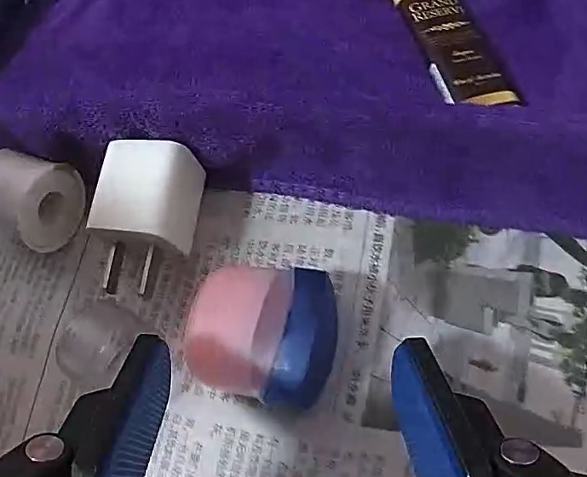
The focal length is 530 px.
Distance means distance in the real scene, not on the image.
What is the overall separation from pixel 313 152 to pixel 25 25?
0.595 ft

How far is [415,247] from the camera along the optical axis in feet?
0.48

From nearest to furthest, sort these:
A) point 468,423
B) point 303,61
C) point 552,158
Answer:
1. point 468,423
2. point 552,158
3. point 303,61

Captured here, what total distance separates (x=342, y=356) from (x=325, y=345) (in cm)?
1.4

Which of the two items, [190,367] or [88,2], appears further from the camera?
[88,2]

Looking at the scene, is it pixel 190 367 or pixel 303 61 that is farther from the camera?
pixel 303 61

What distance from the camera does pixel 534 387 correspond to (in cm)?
12.4

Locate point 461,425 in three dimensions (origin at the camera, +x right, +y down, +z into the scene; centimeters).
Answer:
(2.9, 3.3, 8.5)

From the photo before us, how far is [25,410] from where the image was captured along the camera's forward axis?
0.14 metres

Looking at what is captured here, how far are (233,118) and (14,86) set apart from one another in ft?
0.43

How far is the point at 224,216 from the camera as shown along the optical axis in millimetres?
161

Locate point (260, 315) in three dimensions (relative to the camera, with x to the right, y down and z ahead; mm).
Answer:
(-8, 19, 126)

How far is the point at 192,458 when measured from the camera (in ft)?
0.43

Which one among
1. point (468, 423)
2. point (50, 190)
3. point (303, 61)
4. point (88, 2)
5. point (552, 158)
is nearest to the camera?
point (468, 423)

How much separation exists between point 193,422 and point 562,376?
100 millimetres

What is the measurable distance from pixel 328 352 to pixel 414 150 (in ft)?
0.18

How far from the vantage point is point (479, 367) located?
0.427 feet

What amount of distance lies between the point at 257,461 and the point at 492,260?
0.278ft

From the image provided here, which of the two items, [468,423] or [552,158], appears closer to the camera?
[468,423]

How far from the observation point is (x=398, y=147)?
12.8 centimetres

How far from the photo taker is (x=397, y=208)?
0.488 feet

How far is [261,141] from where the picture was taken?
139mm

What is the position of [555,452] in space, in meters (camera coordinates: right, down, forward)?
(0.068, 0.056, 0.116)
